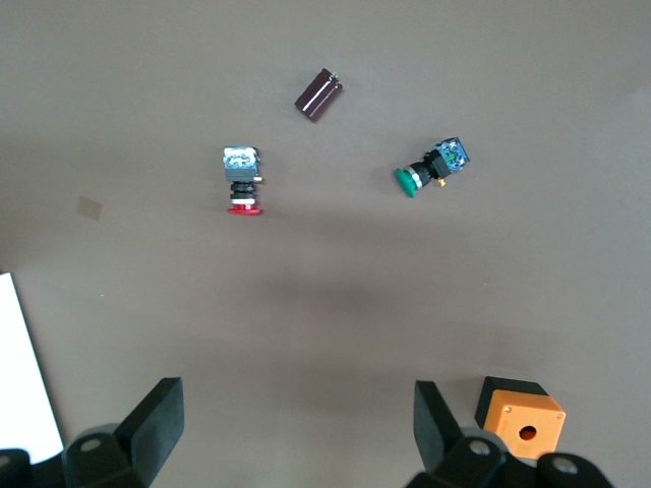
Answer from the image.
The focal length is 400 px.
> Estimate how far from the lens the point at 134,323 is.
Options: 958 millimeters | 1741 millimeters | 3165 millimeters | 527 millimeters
527 millimeters
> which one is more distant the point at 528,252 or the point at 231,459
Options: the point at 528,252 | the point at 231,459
the point at 231,459
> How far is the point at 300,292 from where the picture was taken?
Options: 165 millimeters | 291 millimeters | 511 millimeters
511 millimeters
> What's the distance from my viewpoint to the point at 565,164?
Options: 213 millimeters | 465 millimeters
465 millimeters
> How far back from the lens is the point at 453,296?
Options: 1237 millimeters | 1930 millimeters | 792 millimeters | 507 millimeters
507 millimeters
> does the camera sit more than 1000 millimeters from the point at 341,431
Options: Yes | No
No
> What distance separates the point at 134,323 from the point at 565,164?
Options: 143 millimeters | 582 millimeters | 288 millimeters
582 millimeters
